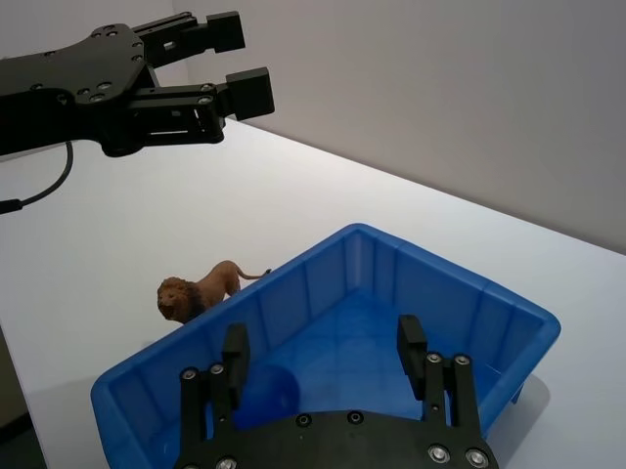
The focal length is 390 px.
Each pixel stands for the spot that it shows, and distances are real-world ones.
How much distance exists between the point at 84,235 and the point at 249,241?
0.230 m

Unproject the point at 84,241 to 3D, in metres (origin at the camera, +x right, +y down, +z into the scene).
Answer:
(-0.295, 0.009, 0.497)

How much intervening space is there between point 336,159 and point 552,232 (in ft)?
1.057

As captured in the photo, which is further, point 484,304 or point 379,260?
point 379,260

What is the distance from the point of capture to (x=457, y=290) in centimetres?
28.8

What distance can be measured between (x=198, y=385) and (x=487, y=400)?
0.504 feet

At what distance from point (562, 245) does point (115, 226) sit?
550 mm

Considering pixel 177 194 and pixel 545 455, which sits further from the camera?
pixel 177 194

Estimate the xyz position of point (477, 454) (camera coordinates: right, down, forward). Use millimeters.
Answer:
(45, 59, 102)

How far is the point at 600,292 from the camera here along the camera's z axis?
1.164 ft

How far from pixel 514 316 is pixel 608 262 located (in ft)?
0.685

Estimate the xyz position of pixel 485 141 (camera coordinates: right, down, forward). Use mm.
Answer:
(208, -112, 457)

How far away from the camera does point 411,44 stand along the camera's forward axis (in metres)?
0.470

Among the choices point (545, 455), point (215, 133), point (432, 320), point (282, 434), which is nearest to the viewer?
point (282, 434)

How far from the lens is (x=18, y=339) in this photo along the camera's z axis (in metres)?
0.367

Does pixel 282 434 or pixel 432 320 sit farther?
pixel 432 320

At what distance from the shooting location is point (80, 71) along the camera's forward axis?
0.169 metres

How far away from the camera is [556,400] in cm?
27.4

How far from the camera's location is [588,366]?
11.56 inches

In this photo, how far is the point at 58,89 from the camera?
0.160m

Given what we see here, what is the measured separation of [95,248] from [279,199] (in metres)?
0.244

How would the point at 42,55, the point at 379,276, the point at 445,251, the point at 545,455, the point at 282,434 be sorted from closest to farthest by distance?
the point at 282,434 → the point at 42,55 → the point at 545,455 → the point at 379,276 → the point at 445,251

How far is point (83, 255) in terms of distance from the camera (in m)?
0.471
